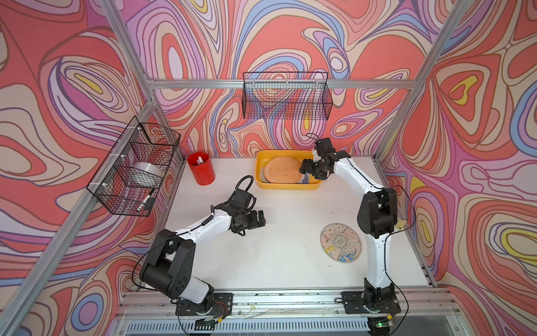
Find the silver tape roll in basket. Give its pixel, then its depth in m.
(144, 174), 0.709 m
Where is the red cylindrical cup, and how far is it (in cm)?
(201, 164), 102.0 cm
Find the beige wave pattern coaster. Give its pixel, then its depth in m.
(339, 242), 0.898 m
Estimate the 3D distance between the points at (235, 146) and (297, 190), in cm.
44.6
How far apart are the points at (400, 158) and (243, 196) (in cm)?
85.3
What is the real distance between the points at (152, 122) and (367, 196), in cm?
83.7
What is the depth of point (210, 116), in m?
1.057
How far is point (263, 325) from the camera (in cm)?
71.3
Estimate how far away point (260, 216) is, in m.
0.822
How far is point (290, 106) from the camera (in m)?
1.035
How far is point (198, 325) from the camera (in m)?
0.735
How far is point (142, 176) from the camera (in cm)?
71.7
